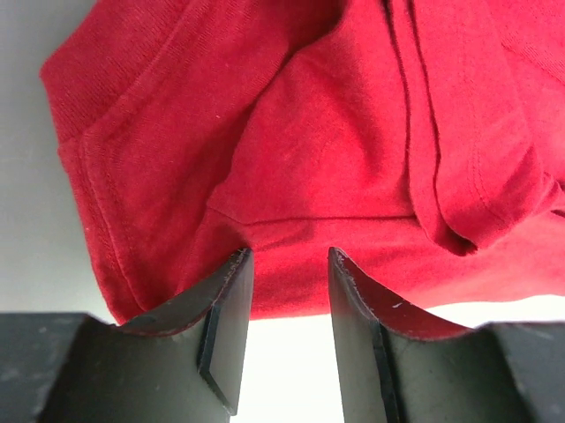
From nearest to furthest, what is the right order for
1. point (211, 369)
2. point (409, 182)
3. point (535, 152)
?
point (211, 369), point (409, 182), point (535, 152)

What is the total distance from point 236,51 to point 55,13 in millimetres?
50

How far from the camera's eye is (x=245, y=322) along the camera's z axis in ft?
0.424

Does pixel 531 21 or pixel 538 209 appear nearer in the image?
pixel 531 21

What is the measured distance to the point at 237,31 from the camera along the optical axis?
4.26 inches

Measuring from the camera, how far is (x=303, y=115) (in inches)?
4.91

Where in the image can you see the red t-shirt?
(353, 159)

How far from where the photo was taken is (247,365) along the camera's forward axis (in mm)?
208

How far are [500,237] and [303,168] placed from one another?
10.4 centimetres

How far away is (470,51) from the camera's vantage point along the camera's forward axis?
0.399 ft

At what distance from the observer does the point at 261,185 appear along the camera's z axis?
13.1 centimetres

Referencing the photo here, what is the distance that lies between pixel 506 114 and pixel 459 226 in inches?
2.12

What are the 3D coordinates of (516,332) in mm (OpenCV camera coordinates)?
(22, 12, 33)

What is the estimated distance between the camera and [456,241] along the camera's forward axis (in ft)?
0.556

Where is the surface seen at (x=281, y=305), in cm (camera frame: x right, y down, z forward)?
(-0.3, 4.3, 15.7)

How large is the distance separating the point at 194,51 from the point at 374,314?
0.303ft

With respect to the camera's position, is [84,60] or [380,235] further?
[380,235]

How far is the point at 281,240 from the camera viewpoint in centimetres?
14.2
